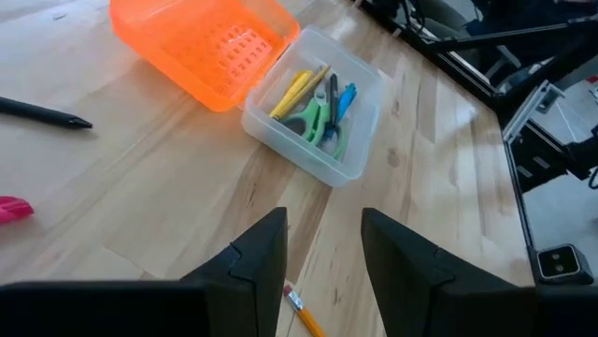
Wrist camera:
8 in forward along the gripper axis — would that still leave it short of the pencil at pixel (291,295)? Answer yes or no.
no
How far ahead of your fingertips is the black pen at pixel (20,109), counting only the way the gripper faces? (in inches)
4.4 in
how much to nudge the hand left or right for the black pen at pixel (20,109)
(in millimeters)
204 mm to the left
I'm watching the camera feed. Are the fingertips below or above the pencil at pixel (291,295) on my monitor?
above
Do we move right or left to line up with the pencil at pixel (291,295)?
left
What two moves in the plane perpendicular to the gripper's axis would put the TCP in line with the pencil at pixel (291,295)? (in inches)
0.7 in to the left; 4.4 in down
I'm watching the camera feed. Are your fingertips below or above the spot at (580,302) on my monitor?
above
